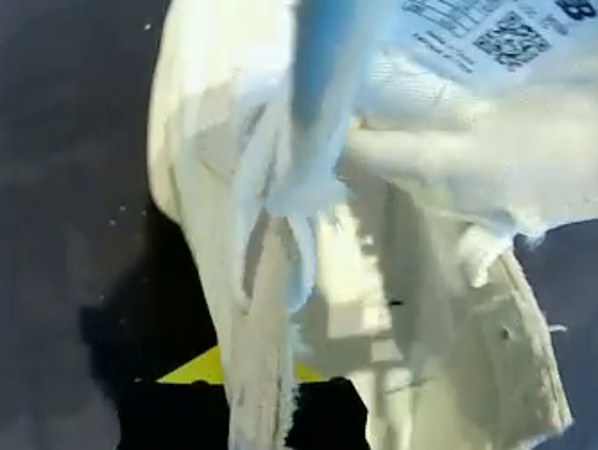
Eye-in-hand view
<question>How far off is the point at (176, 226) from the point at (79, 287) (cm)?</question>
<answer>around 5.5 cm</answer>
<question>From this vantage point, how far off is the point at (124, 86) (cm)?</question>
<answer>around 16.2 cm</answer>
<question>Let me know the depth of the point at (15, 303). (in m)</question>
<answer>around 0.144 m</answer>
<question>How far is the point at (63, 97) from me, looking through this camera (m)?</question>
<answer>around 0.156 m</answer>
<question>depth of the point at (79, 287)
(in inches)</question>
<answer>around 6.0 in</answer>
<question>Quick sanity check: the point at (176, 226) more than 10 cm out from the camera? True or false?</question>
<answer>true</answer>
